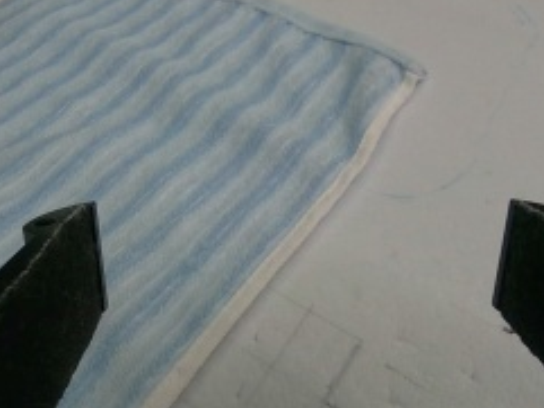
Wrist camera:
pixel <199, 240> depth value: 188 mm.
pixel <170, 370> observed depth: 156 mm.
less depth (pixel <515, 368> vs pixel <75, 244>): Pixel <75, 244>.
